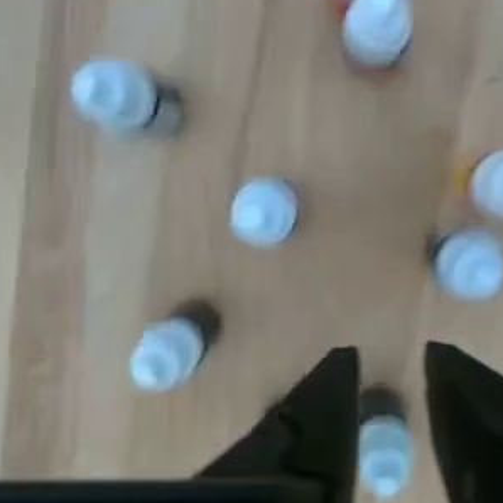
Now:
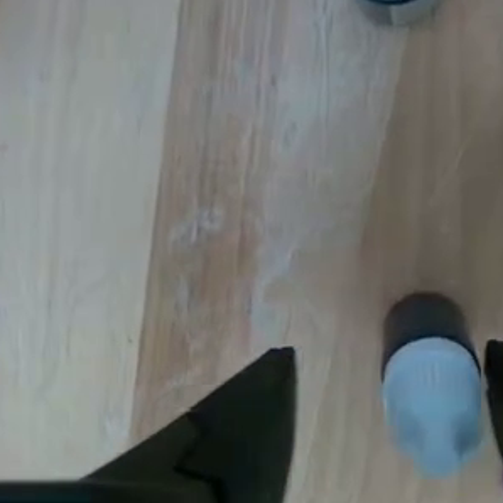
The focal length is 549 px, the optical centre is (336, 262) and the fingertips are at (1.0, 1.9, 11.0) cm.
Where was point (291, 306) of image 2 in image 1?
[109, 311]
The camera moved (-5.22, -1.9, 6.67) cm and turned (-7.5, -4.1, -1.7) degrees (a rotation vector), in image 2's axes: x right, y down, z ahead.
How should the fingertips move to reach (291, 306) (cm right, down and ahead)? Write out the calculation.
Same point in image 1: (109, 311)
Lens distortion: small
Corrected for the turn = (109, 311) rotated by (7.5, 4.1, 1.7) degrees = (154, 233)
Shift in x = 154 - 291 = -137 px
Pixels from centre = 154 - 336 = -182 px
Depth = (focal length * move right - pixels from centre * move ahead) / shift = (549 * (-5.22) - (-182) * 6.67) / (-137) = (-2865.78 - (-1213.94)) / (-137) = -1651.84 / (-137) = 12.1 cm
Right of the camera = (x - centre x) * depth / focal length = (291 - 336) * 12.1 / 549 = -1.0 cm
Down from the camera = (y - centre y) * depth / focal length = (306 - 262) * 12.1 / 549 = 1.0 cm
Offset = (right, down, depth) - fingertips = (-1.0, 1.0, 12.1) - (1.0, 1.9, 11.0) = (-2.0, -0.9, 1.1) cm
Between the fingers? maybe
